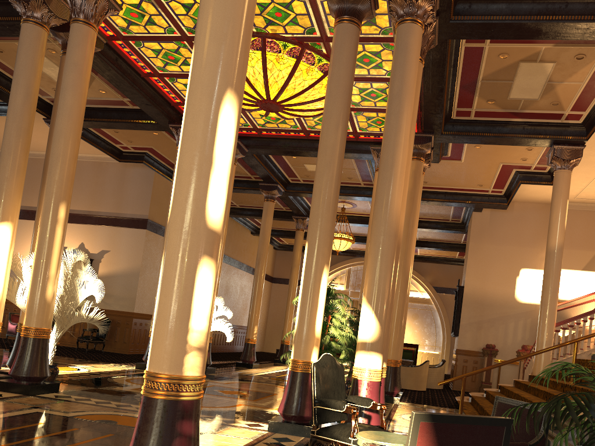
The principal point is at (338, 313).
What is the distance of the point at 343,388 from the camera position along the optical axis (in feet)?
16.6

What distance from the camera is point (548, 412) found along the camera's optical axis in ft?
8.51

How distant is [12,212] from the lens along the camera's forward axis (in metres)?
7.37

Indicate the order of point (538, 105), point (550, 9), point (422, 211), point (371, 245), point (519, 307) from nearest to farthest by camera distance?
point (371, 245)
point (550, 9)
point (538, 105)
point (519, 307)
point (422, 211)

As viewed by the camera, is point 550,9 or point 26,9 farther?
point 26,9

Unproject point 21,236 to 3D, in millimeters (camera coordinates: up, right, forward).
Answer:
(2572, -10605, 16891)

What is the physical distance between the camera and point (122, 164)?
647 inches

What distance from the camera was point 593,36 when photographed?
717cm

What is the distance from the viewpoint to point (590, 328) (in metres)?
10.7

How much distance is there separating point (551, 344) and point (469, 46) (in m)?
6.10

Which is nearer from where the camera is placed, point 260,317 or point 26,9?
point 26,9

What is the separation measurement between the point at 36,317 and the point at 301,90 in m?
5.92

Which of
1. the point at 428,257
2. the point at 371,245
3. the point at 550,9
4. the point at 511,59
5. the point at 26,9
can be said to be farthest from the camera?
the point at 428,257

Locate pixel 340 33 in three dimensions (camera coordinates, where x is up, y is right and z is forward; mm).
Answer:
(3641, -13, 6575)

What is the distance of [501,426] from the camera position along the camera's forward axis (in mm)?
2817

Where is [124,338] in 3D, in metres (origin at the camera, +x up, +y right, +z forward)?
(-0.82, -6.73, 15.98)

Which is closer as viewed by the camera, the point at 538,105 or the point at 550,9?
the point at 550,9

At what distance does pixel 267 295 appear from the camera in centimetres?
2883

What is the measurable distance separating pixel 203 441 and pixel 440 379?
11.5 m

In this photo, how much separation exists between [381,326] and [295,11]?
17.1 feet

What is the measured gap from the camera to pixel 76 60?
7253 millimetres

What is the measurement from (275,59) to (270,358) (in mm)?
15517

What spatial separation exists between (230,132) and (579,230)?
600 inches
